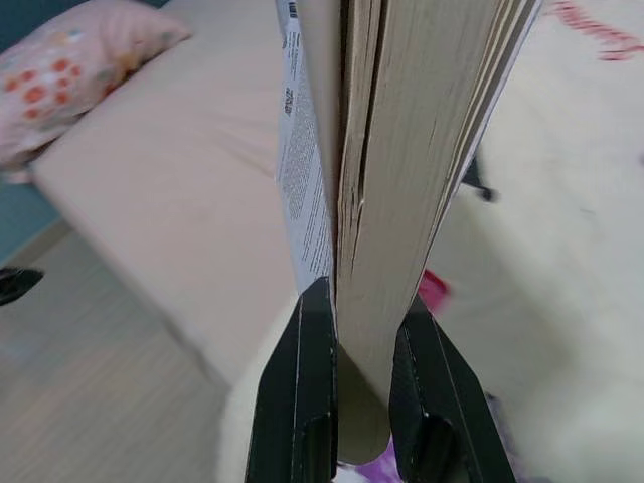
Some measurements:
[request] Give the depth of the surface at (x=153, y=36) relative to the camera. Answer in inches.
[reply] Roughly 38.7 inches.
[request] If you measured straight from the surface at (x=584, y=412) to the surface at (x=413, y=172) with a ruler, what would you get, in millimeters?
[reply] Roughly 278 millimeters.
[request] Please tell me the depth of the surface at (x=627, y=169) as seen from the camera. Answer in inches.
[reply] Roughly 13.5 inches.
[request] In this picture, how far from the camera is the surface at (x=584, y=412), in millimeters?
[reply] Roughly 259 millimeters.
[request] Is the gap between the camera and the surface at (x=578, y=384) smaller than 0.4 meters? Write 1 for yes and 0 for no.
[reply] 1
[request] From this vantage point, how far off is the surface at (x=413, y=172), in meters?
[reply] Roughly 0.063 meters.
